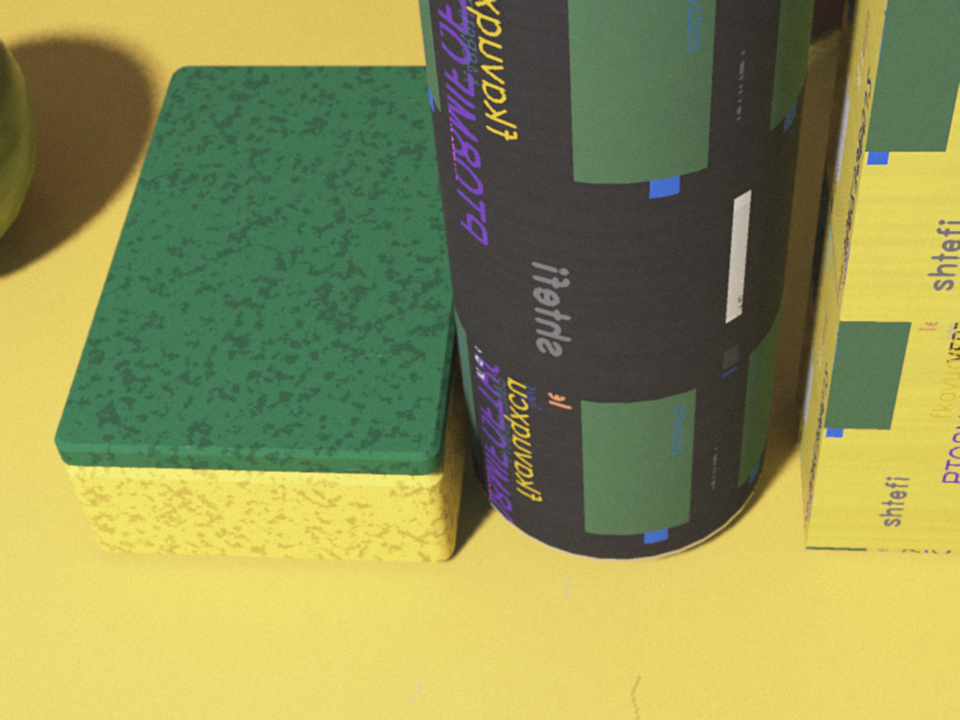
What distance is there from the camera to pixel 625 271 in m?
0.221

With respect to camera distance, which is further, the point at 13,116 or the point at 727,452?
the point at 13,116

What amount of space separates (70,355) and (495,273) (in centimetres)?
12.2

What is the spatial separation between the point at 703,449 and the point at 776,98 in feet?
0.220

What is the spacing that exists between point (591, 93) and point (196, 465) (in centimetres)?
10.2

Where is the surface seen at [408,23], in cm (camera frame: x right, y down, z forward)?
(-1.7, -8.0, 38.3)

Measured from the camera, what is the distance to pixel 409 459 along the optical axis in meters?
0.258

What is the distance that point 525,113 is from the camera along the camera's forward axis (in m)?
0.204

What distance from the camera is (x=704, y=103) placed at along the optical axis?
201 millimetres

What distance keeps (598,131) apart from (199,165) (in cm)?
12.5

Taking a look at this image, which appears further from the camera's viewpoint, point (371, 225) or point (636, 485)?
point (371, 225)

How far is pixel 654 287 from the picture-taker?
0.224m

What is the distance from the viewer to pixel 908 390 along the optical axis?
0.801 ft

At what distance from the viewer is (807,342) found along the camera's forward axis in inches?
11.06

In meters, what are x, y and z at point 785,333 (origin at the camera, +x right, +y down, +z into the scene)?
(0.059, -0.005, 0.312)

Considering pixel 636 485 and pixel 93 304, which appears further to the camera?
pixel 93 304

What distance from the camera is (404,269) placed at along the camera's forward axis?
0.935 ft
